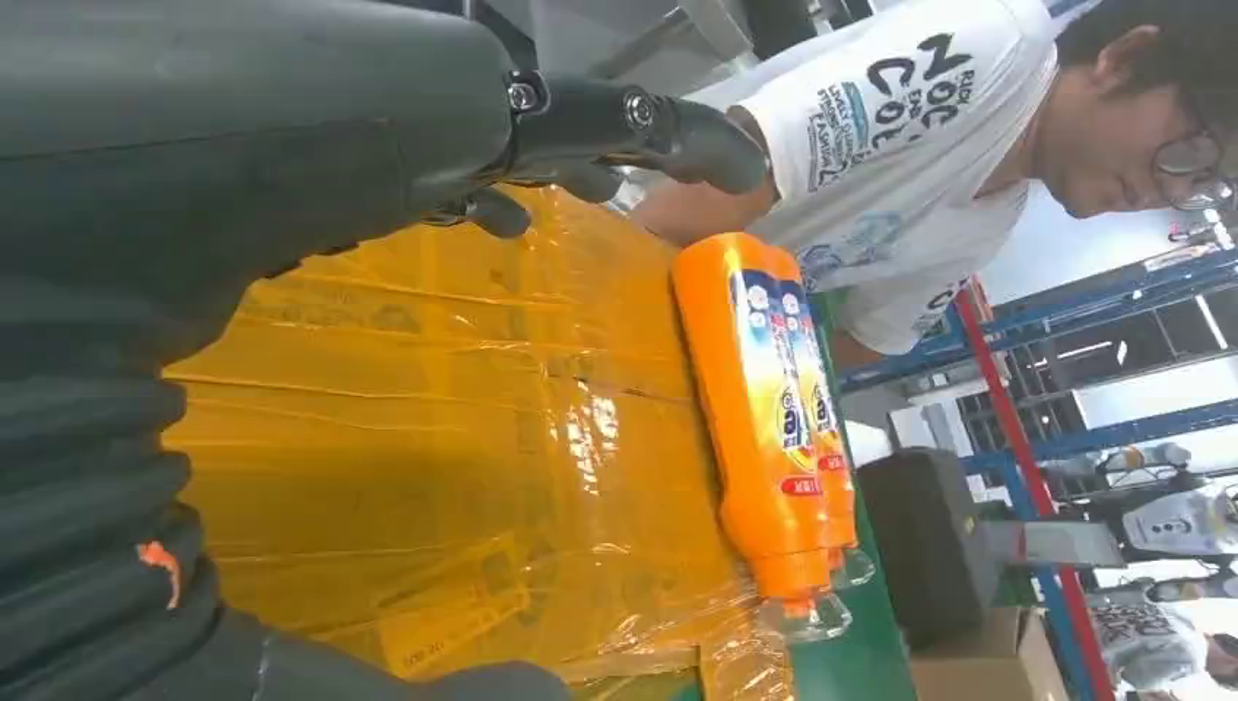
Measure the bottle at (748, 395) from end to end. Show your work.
Real size ≈ 29.6 cm
Edges: (715, 236), (801, 640)
Size in pixels = √((801 - 715)² + (640 - 236)²) = 413 px
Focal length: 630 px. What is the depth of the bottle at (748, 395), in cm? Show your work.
Depth = focal length × real size / size in pixels = 630 × 29.6 / 413 = 45.2 cm
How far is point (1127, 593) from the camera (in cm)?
256.1
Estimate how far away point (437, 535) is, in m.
0.26
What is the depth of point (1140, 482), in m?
2.52
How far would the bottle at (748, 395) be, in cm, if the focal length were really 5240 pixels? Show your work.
Depth = focal length × real size / size in pixels = 5240 × 29.6 / 413 = 375.6 cm
